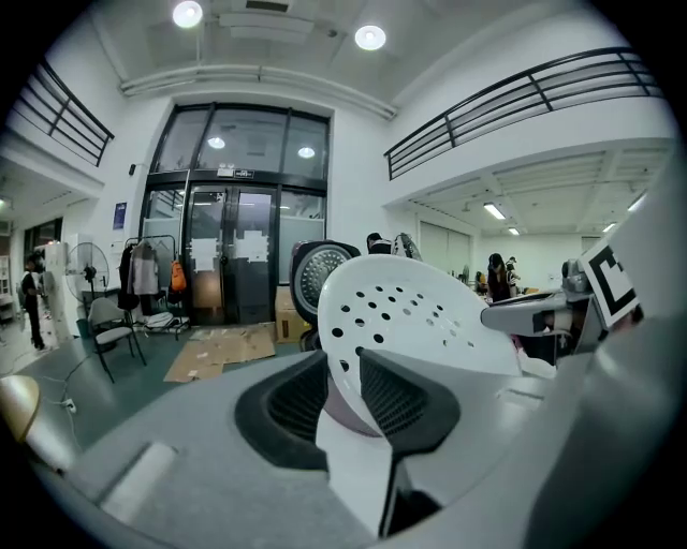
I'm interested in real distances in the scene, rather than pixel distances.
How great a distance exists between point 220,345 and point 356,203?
127.79 inches

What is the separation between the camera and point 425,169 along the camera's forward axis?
2.234m

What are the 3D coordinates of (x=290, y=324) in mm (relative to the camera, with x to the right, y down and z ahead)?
(-682, 706, 2056)

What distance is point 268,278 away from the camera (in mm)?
2689

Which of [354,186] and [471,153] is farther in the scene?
[354,186]

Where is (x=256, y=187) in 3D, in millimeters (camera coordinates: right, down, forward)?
(-1501, -1497, 2469)

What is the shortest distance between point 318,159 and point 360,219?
1547 mm

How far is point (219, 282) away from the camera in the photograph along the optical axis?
7.698ft

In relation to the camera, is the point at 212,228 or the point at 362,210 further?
the point at 362,210

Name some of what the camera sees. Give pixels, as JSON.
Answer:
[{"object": "tray", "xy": [418, 317]}]

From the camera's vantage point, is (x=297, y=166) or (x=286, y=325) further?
(x=297, y=166)

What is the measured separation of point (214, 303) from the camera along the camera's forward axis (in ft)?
7.601

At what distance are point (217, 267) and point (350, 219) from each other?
250.6 centimetres

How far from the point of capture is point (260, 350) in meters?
1.791

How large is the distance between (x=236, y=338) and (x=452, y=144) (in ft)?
14.154

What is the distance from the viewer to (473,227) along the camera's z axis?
16.894ft

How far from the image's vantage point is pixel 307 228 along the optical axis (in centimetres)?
294.5

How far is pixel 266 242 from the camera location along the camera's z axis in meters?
2.635
